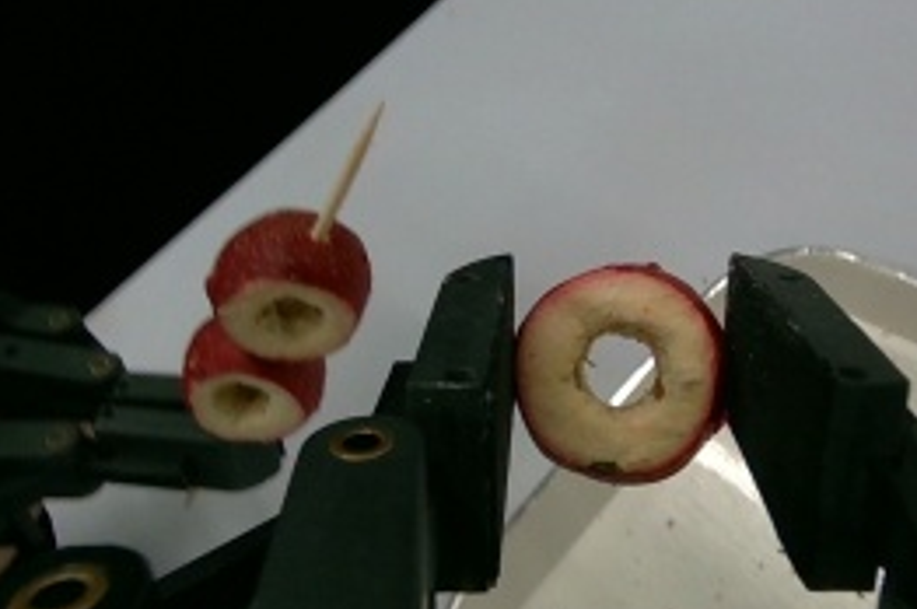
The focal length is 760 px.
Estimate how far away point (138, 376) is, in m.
0.202
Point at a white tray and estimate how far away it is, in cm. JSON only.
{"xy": [652, 596], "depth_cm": 18.2}
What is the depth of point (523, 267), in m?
0.281
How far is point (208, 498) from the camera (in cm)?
28.4
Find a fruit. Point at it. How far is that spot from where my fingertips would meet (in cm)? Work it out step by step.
Where the fingertips would meet: pixel (615, 313), depth ~ 11.2 cm
Fruit: pixel (631, 442), depth ~ 8.2 cm
Forward = object depth - fingertip depth = 8.2 - 11.2 = -3.0 cm
Right of the fingertips ~ -0.1 cm
Down from the fingertips ~ 1.2 cm
Distance = sqrt(forward**2 + right**2 + down**2) = sqrt((-3.0)**2 + (-0.1)**2 + 1.2**2) = 3.2 cm
